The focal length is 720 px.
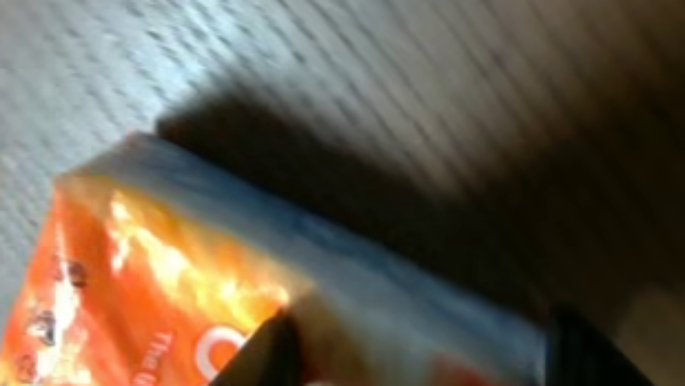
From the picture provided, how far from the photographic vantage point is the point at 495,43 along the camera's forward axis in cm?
9.8

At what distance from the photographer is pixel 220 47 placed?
0.110 m

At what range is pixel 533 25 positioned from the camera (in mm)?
96

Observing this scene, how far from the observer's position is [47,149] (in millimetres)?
128

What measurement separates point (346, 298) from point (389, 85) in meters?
0.031

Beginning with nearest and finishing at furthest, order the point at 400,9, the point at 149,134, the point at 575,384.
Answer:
1. the point at 575,384
2. the point at 400,9
3. the point at 149,134

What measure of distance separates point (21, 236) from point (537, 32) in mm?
100

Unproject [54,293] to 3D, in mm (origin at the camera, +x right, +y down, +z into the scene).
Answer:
(-40, 14, 108)

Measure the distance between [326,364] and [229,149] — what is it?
0.127 ft

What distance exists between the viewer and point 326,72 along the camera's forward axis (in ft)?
0.352

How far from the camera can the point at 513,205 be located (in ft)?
0.353

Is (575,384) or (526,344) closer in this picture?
(575,384)

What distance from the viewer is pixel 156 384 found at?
0.347ft

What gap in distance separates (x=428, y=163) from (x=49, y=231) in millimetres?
55

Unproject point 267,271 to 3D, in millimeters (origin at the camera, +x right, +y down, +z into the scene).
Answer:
(-10, 10, 100)

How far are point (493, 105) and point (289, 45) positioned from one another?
0.032m

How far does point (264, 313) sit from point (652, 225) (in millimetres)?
57

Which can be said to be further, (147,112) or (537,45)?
(147,112)

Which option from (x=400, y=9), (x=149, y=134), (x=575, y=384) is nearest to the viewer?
(x=575, y=384)

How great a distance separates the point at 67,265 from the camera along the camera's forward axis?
0.106 meters

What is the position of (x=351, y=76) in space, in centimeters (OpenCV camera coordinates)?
(0.2, -1.7, 10.7)

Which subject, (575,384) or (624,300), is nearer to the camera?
(575,384)

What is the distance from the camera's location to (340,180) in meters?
0.114
